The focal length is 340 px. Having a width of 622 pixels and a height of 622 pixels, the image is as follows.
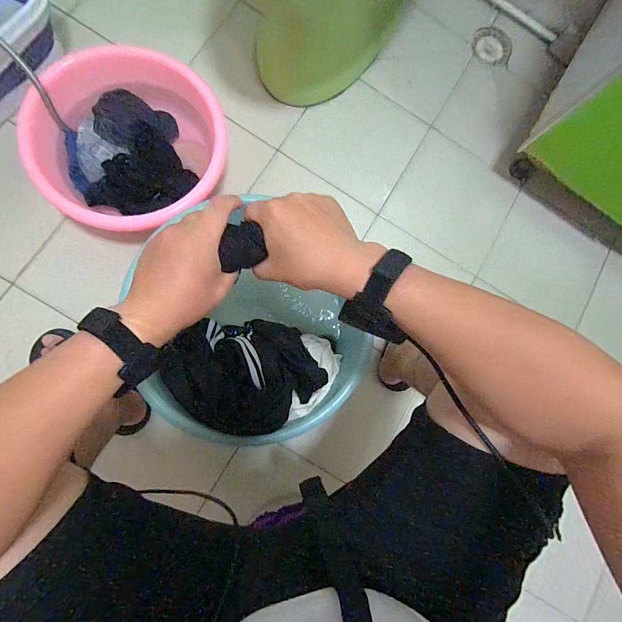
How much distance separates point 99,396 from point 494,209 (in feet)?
3.305

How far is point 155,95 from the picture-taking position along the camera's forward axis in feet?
2.380

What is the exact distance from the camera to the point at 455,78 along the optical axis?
3.163 feet

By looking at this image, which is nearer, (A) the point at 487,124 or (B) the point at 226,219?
(B) the point at 226,219

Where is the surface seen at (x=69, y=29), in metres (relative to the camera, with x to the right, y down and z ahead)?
(-0.582, -0.680, 0.817)

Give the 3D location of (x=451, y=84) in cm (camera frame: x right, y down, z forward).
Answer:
(39.7, -64.3, 96.1)

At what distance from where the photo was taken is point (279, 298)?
76.4 cm

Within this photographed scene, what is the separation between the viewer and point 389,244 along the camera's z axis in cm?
85.5

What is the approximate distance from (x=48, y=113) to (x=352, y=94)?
0.692 metres

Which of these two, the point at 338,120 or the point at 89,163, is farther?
the point at 338,120

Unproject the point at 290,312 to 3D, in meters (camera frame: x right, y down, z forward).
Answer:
(-0.046, 0.004, 0.756)

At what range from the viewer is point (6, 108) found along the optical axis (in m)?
0.718

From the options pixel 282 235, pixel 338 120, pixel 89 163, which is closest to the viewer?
pixel 282 235

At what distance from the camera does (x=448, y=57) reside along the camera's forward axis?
96.8 centimetres

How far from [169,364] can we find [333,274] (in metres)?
0.417

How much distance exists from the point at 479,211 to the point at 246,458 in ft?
2.892

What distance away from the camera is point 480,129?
0.958 meters

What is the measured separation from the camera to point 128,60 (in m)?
0.685

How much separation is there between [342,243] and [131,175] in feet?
2.100

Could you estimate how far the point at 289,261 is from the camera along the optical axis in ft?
1.011

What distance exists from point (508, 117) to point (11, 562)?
4.185ft

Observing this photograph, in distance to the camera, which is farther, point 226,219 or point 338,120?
point 338,120

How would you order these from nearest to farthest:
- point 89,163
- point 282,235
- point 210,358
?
point 282,235
point 210,358
point 89,163
